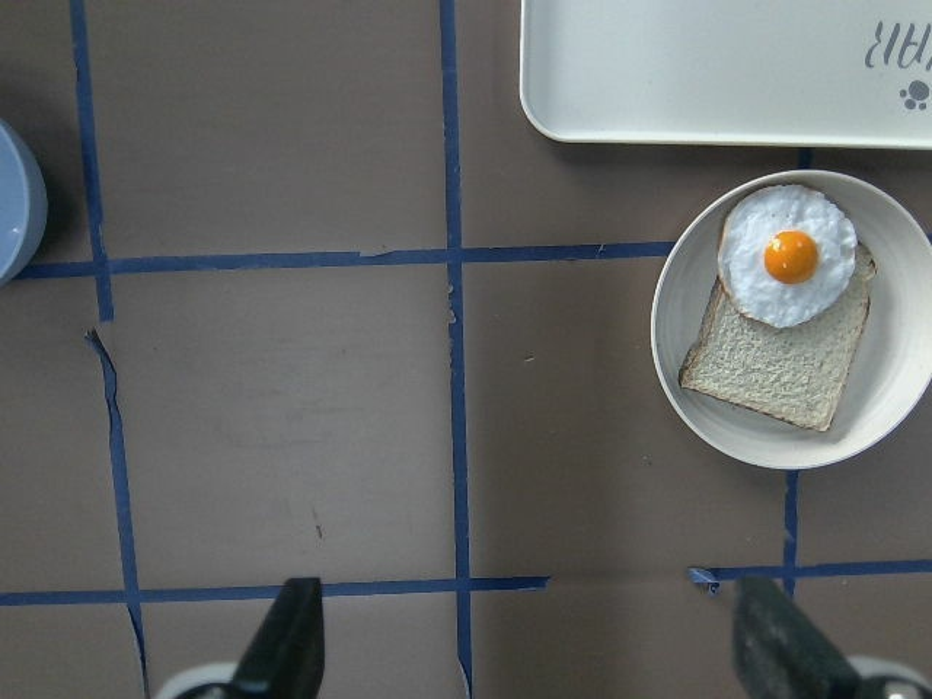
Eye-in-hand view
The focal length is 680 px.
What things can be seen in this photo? A slice of bread and a fried egg on a round white plate, a white tray, part of a light blue dish, blue tape lines and two dark gripper fingers.
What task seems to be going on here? Putting together an egg on bread.
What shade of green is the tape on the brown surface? The tape is blue, not green.
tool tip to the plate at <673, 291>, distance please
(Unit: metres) Looks like 0.337 m.
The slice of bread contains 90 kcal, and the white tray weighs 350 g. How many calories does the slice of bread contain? 90 kcal
